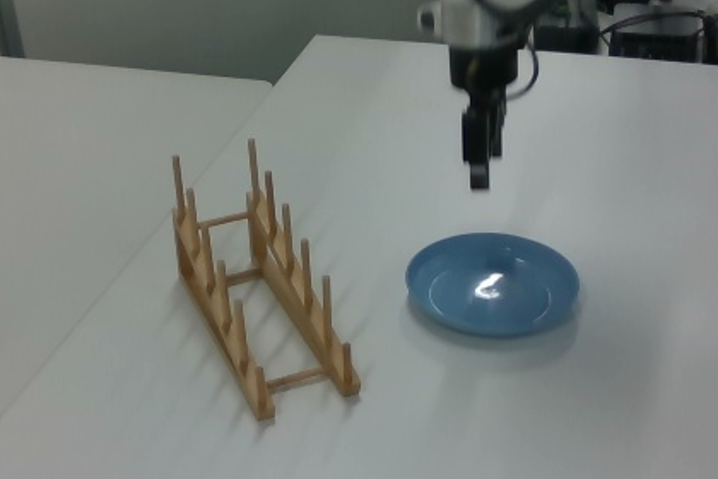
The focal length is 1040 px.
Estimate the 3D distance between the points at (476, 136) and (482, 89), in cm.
5.3
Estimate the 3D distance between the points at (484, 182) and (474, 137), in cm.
6.3
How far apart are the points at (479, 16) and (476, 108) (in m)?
0.105
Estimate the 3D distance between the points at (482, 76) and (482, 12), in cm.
7.3
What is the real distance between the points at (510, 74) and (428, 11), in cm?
12.1
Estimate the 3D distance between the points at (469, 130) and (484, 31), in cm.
10.7
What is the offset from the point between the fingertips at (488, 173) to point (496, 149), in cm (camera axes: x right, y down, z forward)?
1.7, -3.3, 2.7
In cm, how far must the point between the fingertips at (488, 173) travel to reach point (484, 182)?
5.8
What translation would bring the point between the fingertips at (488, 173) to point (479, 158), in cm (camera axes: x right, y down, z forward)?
-2.9, -0.5, -8.4
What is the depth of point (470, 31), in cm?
112.6
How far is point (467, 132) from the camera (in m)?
1.161
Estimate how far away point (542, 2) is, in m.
0.988
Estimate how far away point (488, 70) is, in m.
1.150
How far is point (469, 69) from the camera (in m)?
1.156
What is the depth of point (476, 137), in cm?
116.0
